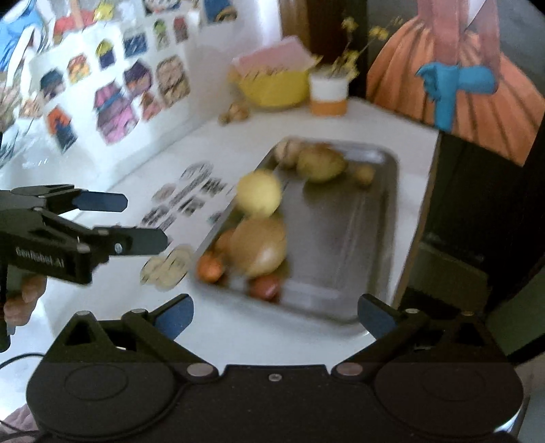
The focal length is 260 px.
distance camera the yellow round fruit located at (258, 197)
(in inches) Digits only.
11.3
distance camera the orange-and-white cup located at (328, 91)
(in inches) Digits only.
17.5
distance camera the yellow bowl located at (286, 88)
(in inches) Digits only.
18.7
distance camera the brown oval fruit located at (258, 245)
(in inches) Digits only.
9.1
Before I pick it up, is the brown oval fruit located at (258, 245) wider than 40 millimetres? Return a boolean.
true
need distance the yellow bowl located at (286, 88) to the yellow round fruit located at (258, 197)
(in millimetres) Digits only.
329
